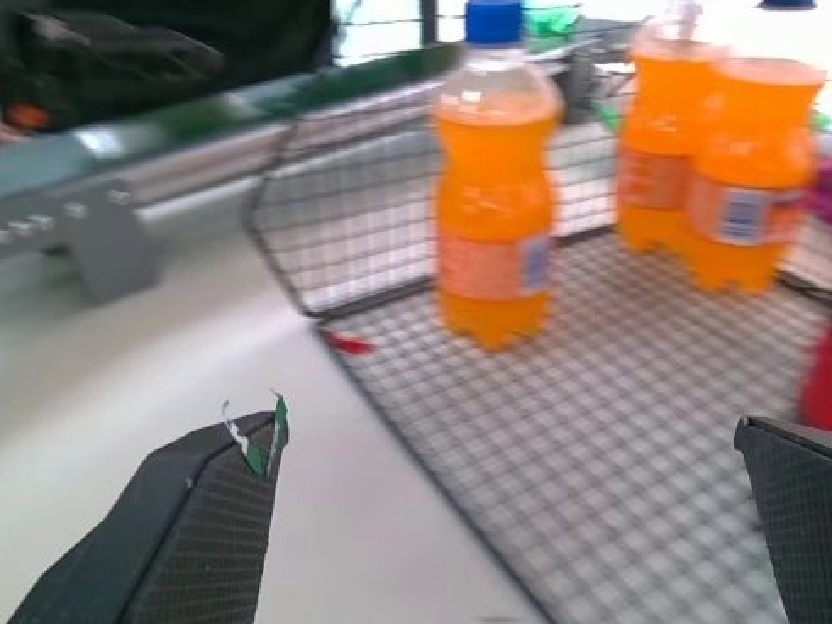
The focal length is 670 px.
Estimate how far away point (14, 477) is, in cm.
28.6
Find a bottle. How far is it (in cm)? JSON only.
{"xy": [499, 107], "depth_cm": 28.0}
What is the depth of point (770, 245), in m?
0.358
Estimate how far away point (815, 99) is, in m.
0.313
